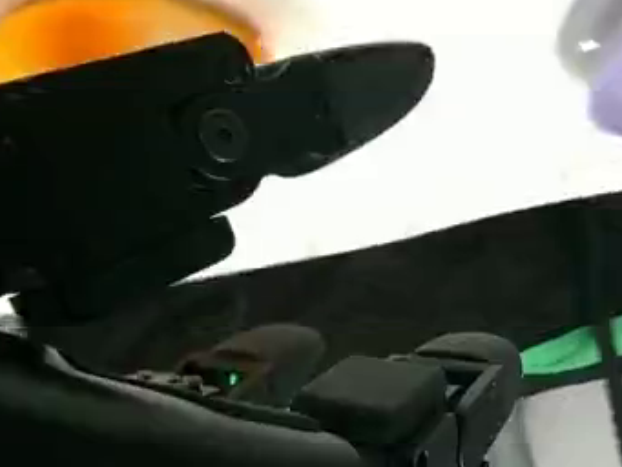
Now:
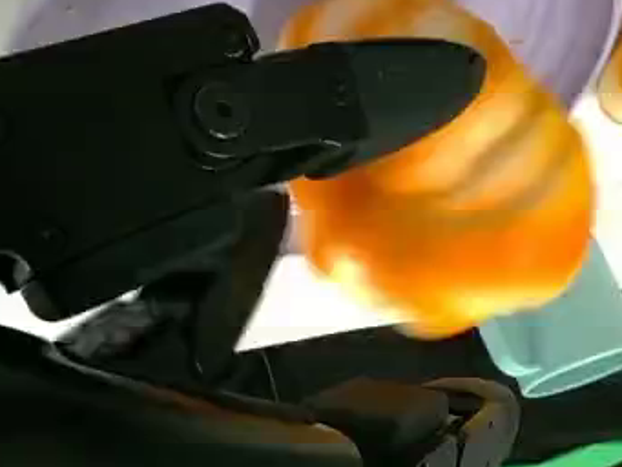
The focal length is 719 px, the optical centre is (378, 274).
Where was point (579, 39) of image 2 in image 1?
out of view
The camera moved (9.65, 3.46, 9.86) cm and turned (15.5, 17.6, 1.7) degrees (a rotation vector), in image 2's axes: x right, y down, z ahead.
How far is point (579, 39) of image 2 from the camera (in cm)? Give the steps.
In image 1: out of view, so can't triangulate
Depth ≈ 24.3 cm
